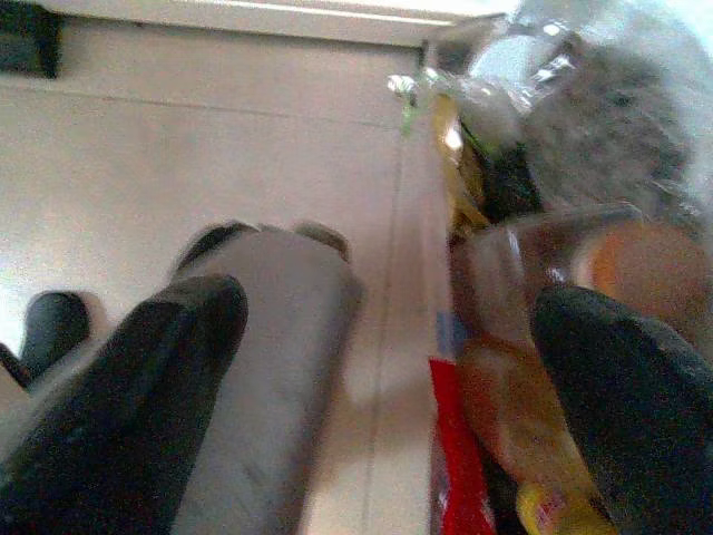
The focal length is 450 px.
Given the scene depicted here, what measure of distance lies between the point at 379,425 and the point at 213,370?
490 mm

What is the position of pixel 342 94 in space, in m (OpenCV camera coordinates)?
(-0.019, -0.210, 0.566)

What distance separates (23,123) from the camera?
56.4 cm

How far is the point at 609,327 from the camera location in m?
0.076

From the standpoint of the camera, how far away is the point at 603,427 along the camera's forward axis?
3.04 inches

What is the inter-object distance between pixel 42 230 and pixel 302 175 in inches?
12.95

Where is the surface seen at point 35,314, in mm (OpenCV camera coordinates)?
(-384, 62, 537)

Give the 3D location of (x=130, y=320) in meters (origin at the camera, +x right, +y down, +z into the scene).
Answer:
(-0.037, 0.010, 0.074)

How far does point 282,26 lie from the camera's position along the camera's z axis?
1.783ft

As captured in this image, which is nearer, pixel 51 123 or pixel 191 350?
pixel 191 350

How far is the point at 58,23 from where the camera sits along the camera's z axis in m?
0.549

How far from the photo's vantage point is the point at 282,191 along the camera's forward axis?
0.561 metres

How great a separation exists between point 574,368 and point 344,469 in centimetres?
50.8

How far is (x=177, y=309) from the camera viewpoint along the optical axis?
3.02 inches

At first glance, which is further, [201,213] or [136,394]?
[201,213]

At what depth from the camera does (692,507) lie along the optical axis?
0.060 meters

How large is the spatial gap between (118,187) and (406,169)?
14.01 inches

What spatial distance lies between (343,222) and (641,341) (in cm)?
49.6

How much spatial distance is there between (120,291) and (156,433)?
55.0cm

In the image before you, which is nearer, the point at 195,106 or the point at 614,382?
the point at 614,382

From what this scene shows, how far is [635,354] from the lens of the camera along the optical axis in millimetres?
70
